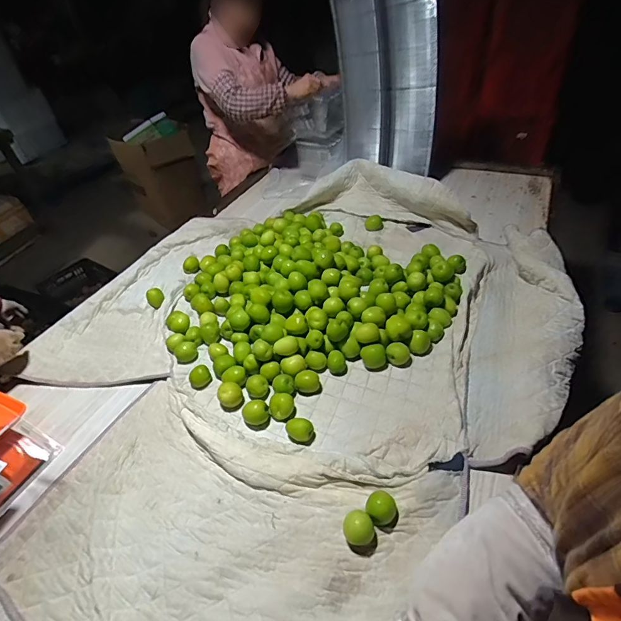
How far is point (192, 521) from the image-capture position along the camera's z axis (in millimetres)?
718

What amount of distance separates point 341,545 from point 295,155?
59.70 inches

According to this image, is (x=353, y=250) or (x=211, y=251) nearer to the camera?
(x=353, y=250)

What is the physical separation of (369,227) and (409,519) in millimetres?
981

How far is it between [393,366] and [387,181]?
78.1cm

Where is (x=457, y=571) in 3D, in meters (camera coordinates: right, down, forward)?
(0.140, 0.249, 0.390)

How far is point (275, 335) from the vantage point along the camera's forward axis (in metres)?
0.985

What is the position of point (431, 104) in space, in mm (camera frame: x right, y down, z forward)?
(451, -771, 1526)

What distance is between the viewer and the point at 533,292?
1.129 m

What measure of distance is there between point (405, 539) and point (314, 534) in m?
0.151

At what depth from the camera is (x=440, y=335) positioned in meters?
1.010

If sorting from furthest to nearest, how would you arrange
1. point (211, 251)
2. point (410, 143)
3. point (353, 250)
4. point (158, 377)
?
1. point (410, 143)
2. point (211, 251)
3. point (353, 250)
4. point (158, 377)

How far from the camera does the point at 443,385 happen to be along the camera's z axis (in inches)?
35.65

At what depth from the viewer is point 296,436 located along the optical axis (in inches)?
32.00

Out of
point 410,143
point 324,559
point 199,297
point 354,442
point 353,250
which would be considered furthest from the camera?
point 410,143

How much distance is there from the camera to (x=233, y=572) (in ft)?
2.137

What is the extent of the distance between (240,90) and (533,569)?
1607 mm

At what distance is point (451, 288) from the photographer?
3.669 ft

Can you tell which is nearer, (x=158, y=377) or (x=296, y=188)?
(x=158, y=377)

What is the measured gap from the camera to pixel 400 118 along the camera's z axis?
61.10 inches

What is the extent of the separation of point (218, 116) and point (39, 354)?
1.153 metres

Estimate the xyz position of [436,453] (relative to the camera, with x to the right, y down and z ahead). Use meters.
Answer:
(0.243, 0.277, 0.789)
